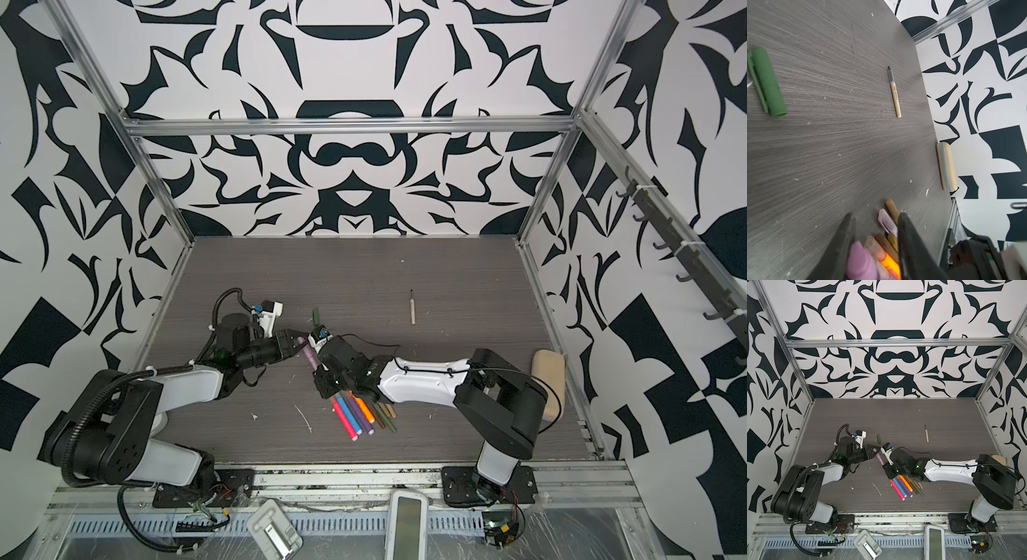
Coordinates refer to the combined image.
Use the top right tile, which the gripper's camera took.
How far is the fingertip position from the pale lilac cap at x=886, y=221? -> 6.6 inches
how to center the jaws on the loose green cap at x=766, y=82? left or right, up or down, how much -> 3.7 inches left; 2.5 inches up
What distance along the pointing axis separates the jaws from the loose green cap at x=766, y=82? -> 3.2 inches
